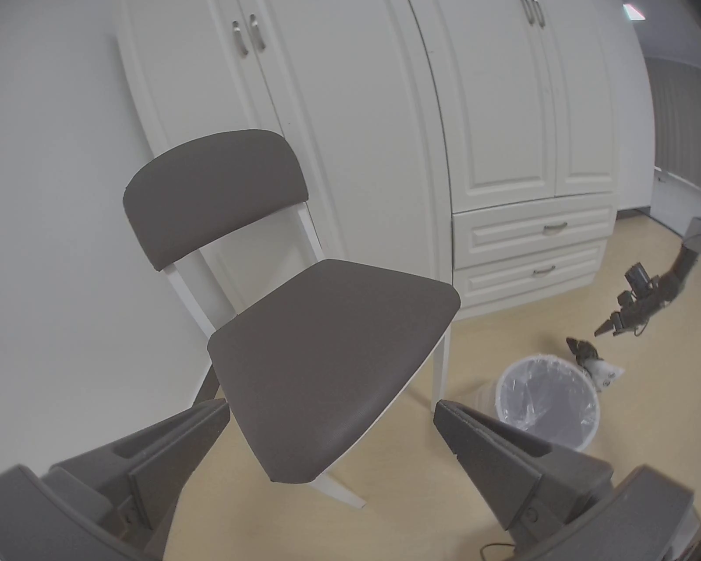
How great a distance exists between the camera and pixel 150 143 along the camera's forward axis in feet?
1.524

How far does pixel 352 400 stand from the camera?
239 mm

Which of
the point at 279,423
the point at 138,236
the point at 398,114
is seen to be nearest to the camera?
the point at 279,423

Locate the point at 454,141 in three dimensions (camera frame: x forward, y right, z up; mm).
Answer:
(526, 282, 367)

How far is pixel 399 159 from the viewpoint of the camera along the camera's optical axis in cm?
55.3

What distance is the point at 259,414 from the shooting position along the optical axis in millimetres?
240

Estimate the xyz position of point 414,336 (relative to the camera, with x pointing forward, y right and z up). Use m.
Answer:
(0.301, 0.088, -0.076)

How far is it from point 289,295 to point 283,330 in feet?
0.371

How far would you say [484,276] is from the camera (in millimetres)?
748

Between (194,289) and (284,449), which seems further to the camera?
(194,289)

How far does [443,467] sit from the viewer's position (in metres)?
0.450

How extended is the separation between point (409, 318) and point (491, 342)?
2.007 feet

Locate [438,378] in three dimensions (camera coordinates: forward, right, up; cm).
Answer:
(49.1, 21.0, -22.8)

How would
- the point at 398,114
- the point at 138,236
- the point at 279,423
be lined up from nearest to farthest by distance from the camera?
the point at 279,423 → the point at 138,236 → the point at 398,114

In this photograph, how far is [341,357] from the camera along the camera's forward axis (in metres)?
0.297

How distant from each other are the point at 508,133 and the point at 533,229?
31.9 cm

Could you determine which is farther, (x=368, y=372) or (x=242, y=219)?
(x=242, y=219)

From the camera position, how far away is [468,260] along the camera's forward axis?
702 mm

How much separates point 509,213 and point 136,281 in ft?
4.008

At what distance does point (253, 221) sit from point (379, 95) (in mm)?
431

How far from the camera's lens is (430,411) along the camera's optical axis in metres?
0.595

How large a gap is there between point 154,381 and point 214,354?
0.465 metres

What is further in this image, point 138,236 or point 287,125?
point 287,125
